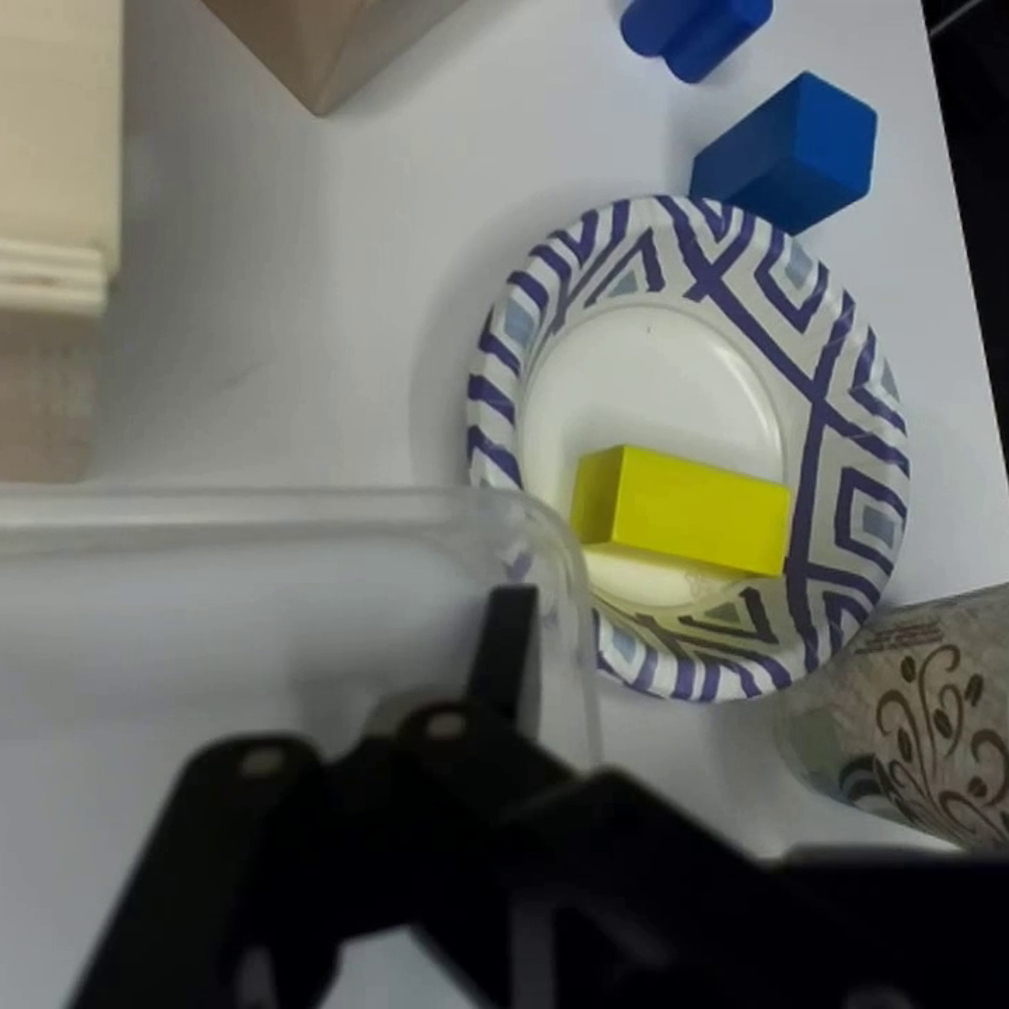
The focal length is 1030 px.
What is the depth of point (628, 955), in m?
0.082
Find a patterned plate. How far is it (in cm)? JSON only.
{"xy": [684, 254], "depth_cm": 31.8}
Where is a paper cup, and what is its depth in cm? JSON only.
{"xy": [939, 730], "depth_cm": 26.4}
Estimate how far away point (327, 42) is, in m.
0.265
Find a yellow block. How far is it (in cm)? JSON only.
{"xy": [684, 509], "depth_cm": 29.9}
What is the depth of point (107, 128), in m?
0.143
